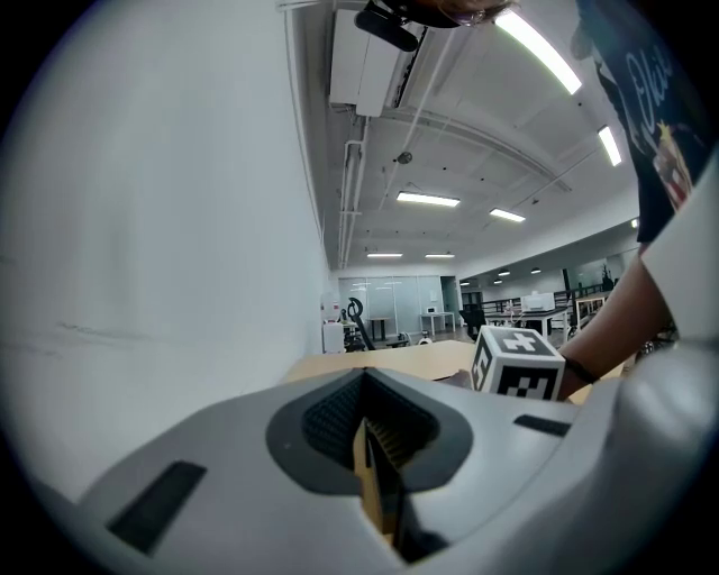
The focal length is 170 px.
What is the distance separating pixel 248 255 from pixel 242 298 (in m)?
0.12

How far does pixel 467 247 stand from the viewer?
5.11 meters

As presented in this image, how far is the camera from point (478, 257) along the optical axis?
4788 millimetres

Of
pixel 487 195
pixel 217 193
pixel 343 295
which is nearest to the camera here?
pixel 217 193

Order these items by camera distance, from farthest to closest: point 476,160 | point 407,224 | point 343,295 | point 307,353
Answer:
point 343,295 → point 407,224 → point 476,160 → point 307,353

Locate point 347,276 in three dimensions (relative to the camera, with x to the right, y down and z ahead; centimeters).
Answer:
(-39.6, -31.7, 517.9)

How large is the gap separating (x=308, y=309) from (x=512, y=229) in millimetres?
6086

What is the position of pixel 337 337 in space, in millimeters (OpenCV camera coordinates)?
(-289, 635, 2070)

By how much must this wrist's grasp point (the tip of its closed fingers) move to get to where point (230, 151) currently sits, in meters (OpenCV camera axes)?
(-0.295, -0.355, 0.148)

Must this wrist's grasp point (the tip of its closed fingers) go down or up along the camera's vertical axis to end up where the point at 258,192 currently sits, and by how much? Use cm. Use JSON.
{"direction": "up", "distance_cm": 34.2}

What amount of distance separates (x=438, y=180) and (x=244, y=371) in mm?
3637

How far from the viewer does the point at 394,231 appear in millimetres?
4774

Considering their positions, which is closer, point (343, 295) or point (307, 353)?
point (307, 353)

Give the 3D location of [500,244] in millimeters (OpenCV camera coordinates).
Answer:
(4405, -1354, 4372)

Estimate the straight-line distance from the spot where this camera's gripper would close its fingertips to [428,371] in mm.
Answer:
603

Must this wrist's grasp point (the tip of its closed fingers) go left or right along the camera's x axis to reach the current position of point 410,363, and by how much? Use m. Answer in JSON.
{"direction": "right", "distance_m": 0.215}

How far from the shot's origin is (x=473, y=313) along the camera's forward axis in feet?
8.01

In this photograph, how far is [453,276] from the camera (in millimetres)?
5213

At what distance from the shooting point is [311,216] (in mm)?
1478

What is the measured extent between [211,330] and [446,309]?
5.79 metres

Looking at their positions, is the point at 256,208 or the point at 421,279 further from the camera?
the point at 421,279

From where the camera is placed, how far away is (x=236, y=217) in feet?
1.09

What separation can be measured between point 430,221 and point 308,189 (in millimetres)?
3875

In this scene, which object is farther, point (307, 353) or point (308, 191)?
point (308, 191)

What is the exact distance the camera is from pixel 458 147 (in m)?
1.91

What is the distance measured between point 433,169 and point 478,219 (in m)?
2.61

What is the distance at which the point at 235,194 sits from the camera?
12.36 inches
